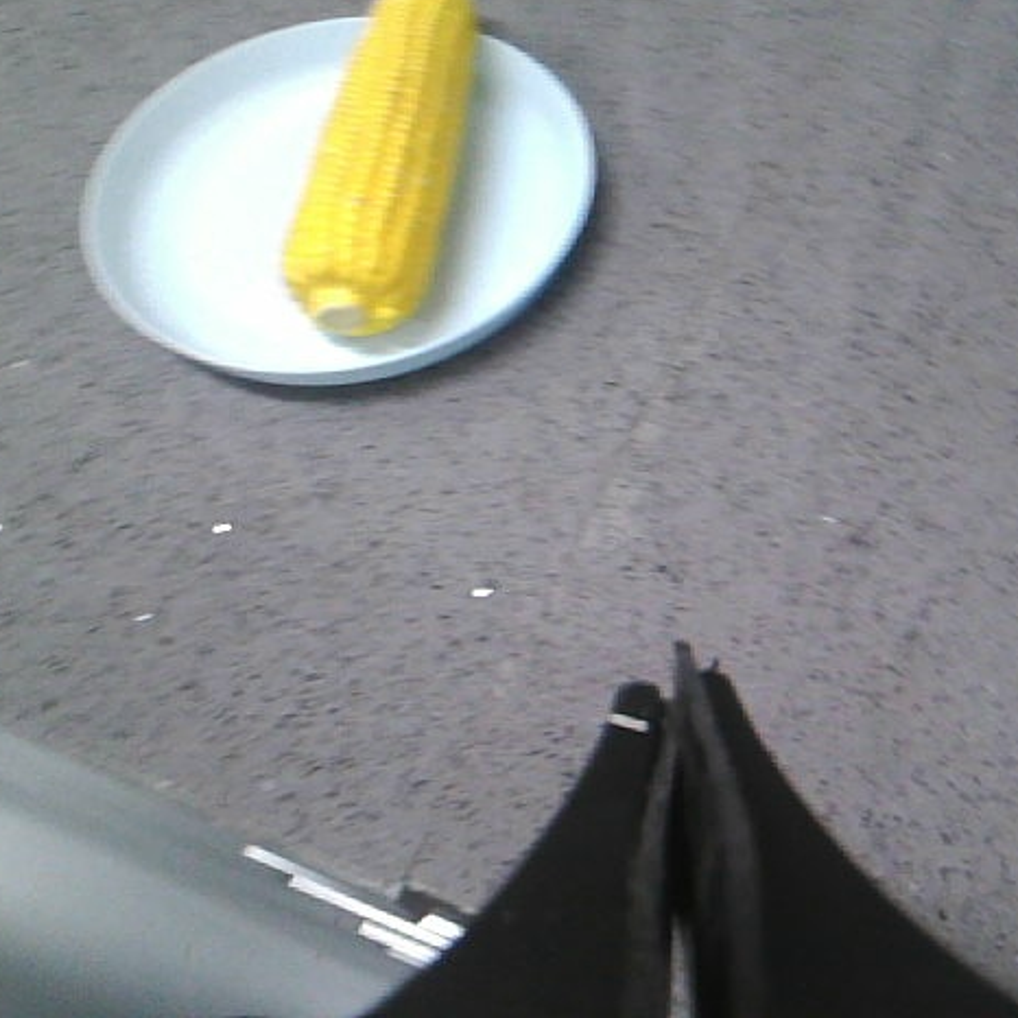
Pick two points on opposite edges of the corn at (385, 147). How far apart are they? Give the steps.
True span ≈ 4.6 cm
Opposite edges: (324, 127), (454, 171)
Span in the image = √((454 - 324)² + (171 - 127)²) = 137 px
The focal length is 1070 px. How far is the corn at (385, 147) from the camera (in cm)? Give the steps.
Depth = focal length · true span / span in the image = 1070 · 4.6 / 137 = 35.9 cm
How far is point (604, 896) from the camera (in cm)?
7.4
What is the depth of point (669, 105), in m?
0.455
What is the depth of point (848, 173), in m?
0.434
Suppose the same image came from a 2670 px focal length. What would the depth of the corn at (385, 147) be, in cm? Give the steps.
Depth = focal length · true span / span in the image = 2670 · 4.6 / 137 = 89.6 cm
